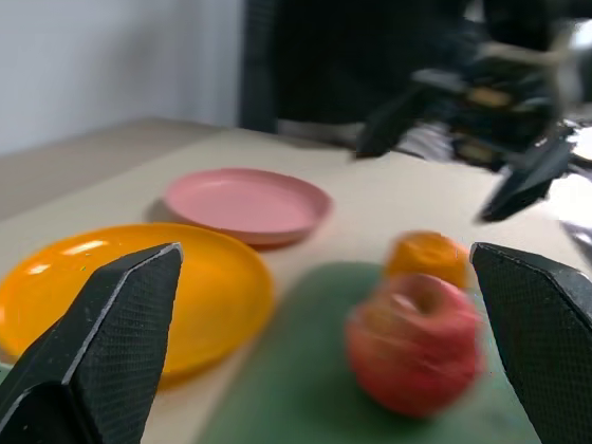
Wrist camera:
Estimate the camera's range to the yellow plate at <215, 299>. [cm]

32.3 cm

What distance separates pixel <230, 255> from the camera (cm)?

37.0 cm

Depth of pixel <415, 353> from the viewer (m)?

0.211 m

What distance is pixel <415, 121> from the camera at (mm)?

265 mm

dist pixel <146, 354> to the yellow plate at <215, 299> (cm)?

25.0 cm

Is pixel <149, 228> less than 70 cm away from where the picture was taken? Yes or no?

yes

